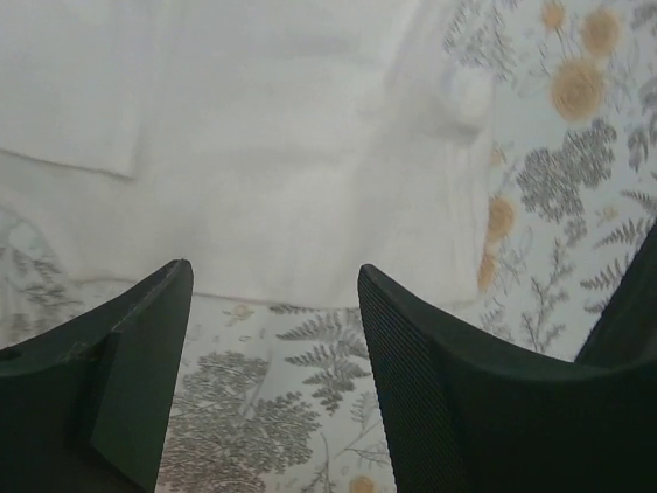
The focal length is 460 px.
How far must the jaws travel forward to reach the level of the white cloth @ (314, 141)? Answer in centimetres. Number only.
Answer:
14
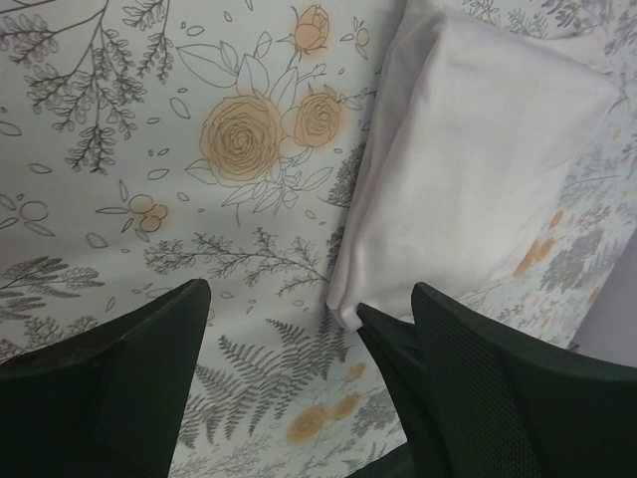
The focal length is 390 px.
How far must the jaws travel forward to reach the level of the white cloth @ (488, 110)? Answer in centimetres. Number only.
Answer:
12
